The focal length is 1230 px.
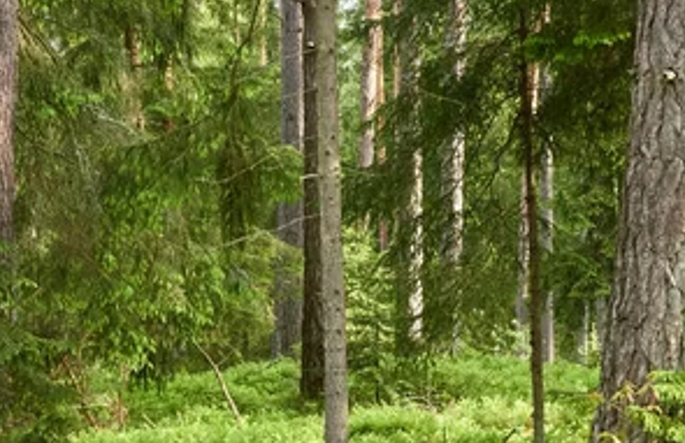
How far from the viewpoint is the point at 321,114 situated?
1065cm

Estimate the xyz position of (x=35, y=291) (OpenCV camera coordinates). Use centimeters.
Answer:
(-343, 79, 1408)

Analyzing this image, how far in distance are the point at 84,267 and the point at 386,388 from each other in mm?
4959

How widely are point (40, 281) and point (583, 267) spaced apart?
6294 millimetres

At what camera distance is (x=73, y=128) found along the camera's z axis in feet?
50.7

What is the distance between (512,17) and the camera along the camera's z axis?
38.7 feet

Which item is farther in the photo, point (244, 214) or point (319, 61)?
point (244, 214)

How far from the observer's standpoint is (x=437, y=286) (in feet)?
40.1

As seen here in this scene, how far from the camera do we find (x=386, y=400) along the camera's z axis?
1717 centimetres

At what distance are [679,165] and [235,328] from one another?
1174 cm

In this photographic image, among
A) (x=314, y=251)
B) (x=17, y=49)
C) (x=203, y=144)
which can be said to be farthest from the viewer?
(x=314, y=251)

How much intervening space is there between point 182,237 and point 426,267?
452 cm

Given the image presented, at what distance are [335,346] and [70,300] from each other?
16.0ft

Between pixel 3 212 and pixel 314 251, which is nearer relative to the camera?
pixel 3 212

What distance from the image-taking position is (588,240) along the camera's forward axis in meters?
28.7

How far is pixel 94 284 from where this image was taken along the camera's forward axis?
558 inches

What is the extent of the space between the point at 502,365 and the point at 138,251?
7.15 m

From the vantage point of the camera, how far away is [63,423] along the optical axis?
1235 centimetres

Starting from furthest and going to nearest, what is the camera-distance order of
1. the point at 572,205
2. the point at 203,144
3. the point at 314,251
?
1. the point at 572,205
2. the point at 314,251
3. the point at 203,144

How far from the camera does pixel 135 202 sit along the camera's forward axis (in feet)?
43.3

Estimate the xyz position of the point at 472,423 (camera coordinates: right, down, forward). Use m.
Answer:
(1.51, 2.36, 14.24)

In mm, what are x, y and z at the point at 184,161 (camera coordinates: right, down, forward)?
(-1480, -561, 11829)
